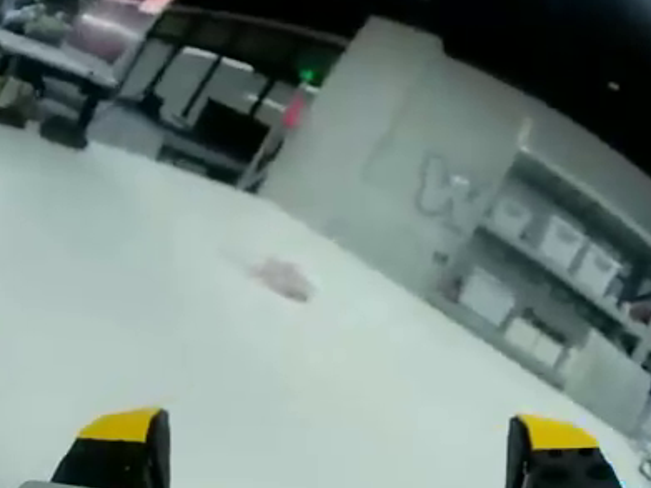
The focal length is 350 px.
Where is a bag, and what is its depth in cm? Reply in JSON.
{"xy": [283, 280], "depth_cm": 46.0}
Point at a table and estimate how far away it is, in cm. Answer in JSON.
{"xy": [190, 392], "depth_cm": 18.9}
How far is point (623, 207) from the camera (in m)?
2.332
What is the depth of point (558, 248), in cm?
194.4
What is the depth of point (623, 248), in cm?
218.8
